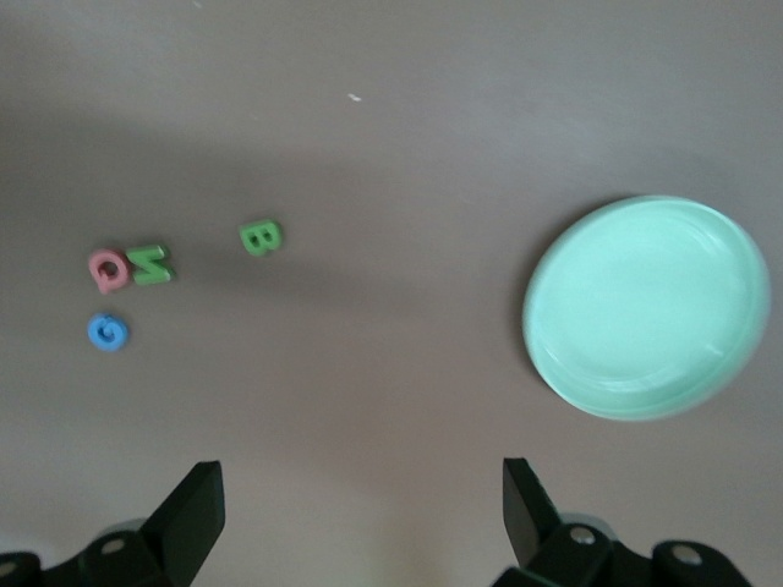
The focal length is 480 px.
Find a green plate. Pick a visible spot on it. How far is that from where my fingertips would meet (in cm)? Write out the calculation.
Where the fingertips would meet: at (363, 467), depth ≈ 16.4 cm
Green plate: at (645, 312), depth ≈ 41.6 cm
Ahead = object depth − fingertip depth = 41.6 − 16.4 = 25.2 cm
Right of the fingertips ≈ 23.2 cm
Down from the fingertips ≈ -4.5 cm
Total distance = √(ahead² + right² + down²) = √(25.2² + 23.2² + (-4.5)²) = 34.5 cm
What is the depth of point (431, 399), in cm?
44.8
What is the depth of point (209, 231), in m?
0.401
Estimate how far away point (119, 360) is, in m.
0.439
